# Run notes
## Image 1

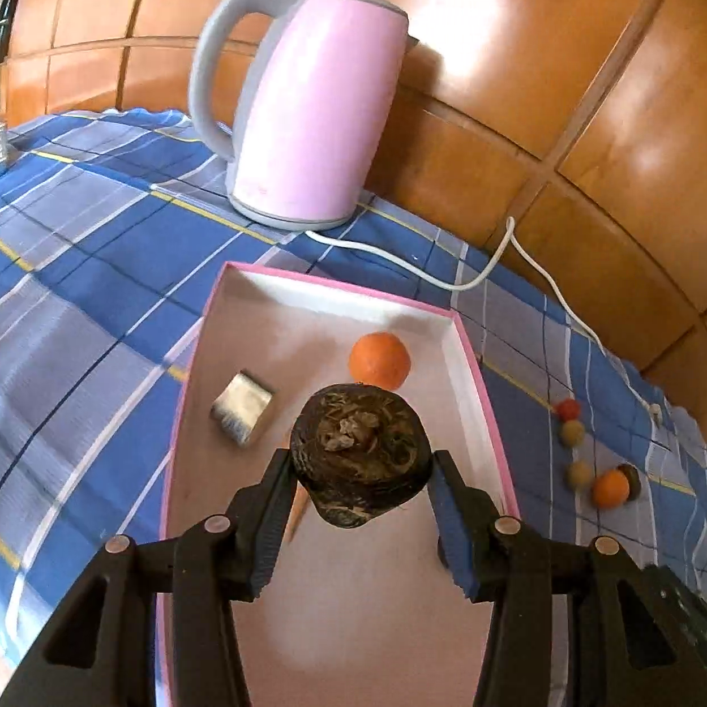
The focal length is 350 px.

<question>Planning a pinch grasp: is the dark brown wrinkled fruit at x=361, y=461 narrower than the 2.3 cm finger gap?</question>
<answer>no</answer>
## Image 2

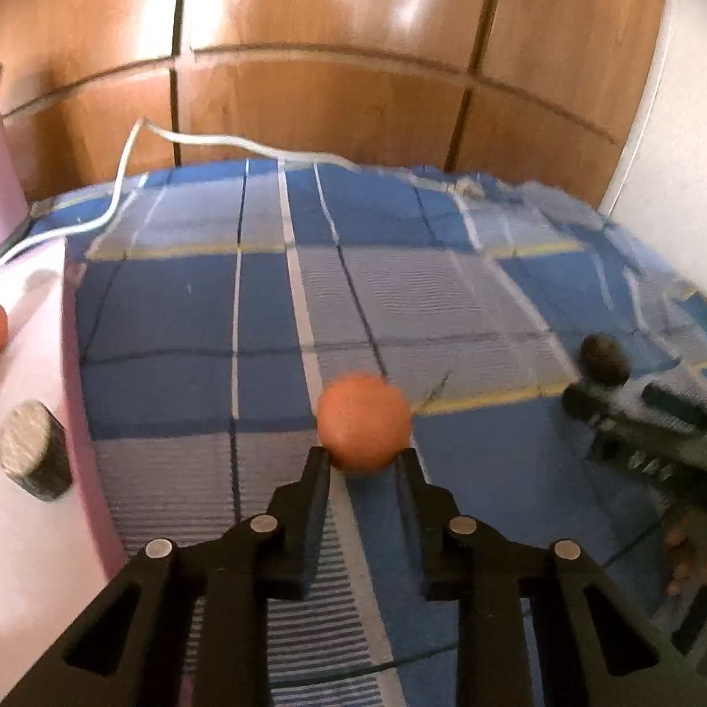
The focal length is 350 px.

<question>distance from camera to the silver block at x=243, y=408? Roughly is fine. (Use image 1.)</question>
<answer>I'd say 16 cm.</answer>
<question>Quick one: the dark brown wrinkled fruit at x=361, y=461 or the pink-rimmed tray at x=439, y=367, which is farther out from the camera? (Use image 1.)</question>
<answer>The farther one is the pink-rimmed tray.</answer>
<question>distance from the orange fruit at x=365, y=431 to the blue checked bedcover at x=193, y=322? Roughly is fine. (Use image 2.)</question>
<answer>It's about 13 cm.</answer>
